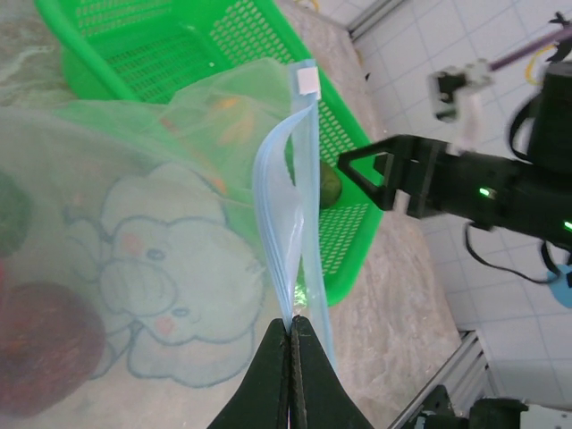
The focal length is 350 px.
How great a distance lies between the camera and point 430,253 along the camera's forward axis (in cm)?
70.9

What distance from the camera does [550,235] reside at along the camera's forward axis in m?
0.239

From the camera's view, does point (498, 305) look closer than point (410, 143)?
No

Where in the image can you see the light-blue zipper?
[278,206]

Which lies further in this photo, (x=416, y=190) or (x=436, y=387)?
(x=436, y=387)

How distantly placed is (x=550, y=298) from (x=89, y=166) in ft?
2.517

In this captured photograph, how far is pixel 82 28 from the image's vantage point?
12.57 inches

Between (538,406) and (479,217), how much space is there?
0.988 ft

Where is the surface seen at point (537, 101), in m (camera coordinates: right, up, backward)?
(0.164, 0.074, -0.224)

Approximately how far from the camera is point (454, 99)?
0.290m

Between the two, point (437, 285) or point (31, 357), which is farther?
point (437, 285)

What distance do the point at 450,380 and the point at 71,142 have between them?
2.194 ft

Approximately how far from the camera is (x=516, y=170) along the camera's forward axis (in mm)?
250

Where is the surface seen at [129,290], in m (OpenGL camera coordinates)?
(-0.113, -0.054, -0.252)

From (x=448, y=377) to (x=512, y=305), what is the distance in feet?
0.684

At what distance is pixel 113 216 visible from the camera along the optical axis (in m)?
0.245

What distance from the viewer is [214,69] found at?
451 millimetres

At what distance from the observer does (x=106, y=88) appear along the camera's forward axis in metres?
0.249
